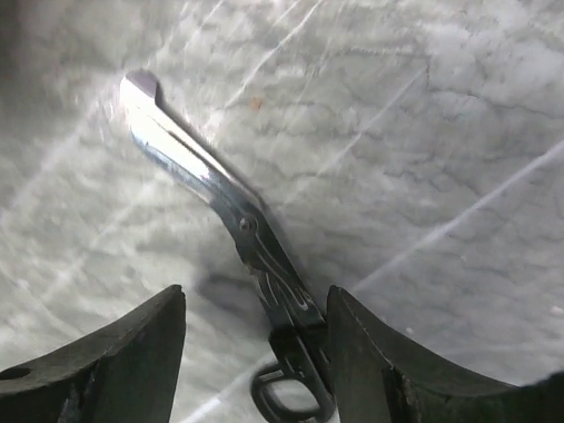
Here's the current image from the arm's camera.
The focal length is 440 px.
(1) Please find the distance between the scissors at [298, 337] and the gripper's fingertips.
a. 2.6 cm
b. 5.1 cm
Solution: a
